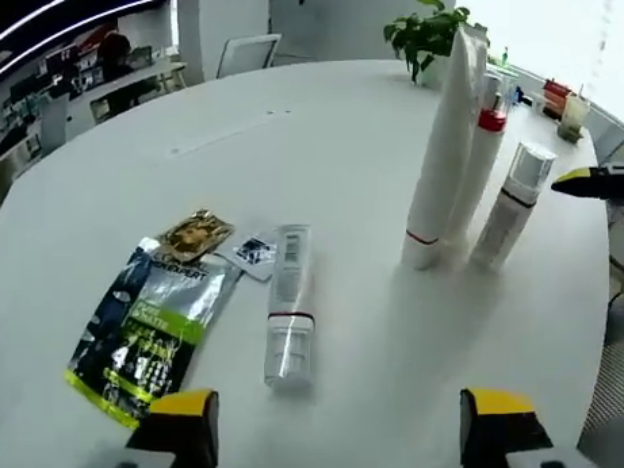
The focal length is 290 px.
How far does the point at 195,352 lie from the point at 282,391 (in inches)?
2.70

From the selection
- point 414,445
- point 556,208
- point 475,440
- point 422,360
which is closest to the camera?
point 475,440

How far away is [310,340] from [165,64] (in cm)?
309.8

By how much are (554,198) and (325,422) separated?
17.83 inches

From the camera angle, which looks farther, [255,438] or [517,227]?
[517,227]

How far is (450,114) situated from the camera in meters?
0.138

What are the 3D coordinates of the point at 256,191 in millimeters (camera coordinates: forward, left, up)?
(318, 63, 49)

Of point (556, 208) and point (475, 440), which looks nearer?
point (475, 440)

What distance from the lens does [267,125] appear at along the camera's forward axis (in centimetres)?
47.6

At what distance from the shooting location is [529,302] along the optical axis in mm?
196

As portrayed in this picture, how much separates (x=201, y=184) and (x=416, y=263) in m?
0.267

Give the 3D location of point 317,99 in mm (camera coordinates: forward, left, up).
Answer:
(599, -6, 306)

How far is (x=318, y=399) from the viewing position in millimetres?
154

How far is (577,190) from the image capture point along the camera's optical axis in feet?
0.612

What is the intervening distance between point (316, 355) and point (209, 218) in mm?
181

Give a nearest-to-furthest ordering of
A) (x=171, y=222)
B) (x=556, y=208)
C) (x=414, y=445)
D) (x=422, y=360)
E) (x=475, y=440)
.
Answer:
(x=475, y=440), (x=414, y=445), (x=422, y=360), (x=171, y=222), (x=556, y=208)

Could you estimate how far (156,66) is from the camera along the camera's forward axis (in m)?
2.252

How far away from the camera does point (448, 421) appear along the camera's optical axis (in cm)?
13.5

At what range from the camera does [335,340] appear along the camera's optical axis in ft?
0.606

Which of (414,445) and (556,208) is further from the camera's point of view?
(556,208)

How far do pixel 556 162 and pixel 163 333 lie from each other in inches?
29.09

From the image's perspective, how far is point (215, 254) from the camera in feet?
0.797

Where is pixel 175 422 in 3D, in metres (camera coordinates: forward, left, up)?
(0.071, 0.047, -0.060)
